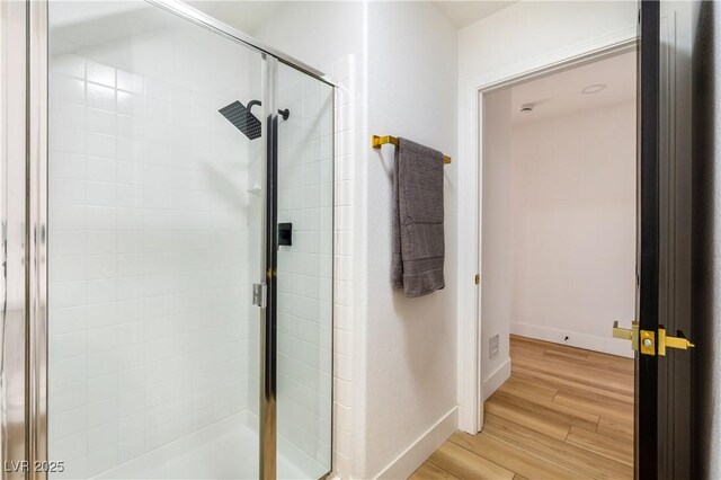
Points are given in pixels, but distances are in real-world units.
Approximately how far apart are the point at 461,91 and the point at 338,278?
1355 mm

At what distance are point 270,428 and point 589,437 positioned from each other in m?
1.82

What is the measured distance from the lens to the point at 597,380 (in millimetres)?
2637

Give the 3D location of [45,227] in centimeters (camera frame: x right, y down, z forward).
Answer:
(-81, -3, 85)

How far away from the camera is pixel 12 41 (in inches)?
31.3

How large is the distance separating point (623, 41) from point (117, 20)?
2.28m

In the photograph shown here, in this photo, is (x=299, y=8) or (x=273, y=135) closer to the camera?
(x=273, y=135)

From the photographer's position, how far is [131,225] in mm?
1585

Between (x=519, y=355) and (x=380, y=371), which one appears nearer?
(x=380, y=371)

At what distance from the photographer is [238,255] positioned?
6.23ft

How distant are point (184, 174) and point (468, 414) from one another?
2.11 metres

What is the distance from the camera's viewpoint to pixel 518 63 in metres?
1.74

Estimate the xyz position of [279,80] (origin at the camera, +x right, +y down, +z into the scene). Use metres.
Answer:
(-0.33, -0.65, 1.35)

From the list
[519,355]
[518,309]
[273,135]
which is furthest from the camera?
[518,309]

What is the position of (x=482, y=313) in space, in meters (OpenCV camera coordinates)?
(0.83, 0.50, 2.25)

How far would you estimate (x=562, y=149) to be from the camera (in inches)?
136

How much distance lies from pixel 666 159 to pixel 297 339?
4.69 ft

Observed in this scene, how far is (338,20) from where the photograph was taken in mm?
1474

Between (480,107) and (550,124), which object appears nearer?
(480,107)

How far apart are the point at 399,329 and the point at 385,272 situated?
0.99 ft

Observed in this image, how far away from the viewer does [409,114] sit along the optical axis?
1607 millimetres

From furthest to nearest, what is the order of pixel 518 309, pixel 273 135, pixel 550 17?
pixel 518 309 → pixel 550 17 → pixel 273 135

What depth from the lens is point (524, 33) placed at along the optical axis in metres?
1.73
